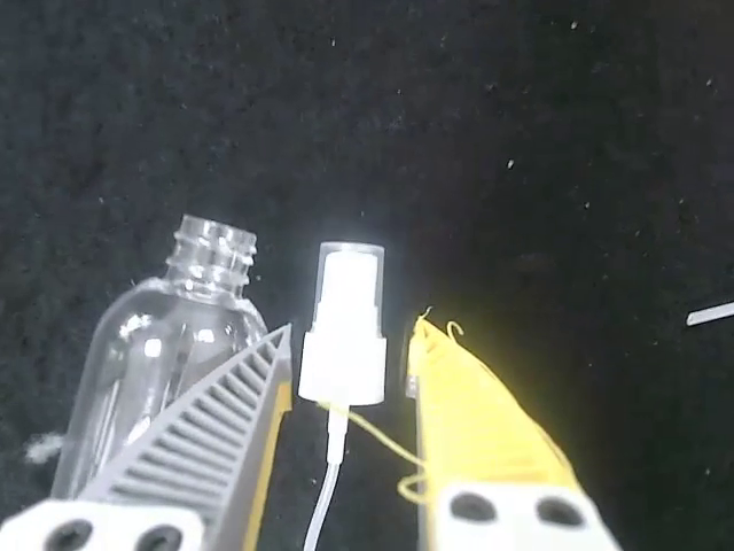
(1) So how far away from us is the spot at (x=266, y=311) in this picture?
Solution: 0.152 m.
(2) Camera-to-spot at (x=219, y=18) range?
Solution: 0.152 m.
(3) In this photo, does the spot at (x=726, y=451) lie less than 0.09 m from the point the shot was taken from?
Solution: No.
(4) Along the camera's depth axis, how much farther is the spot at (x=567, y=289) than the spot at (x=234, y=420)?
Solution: 0.061 m.
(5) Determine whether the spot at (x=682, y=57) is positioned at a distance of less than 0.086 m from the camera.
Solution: No.
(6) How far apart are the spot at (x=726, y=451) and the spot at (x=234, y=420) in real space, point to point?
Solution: 0.155 m.
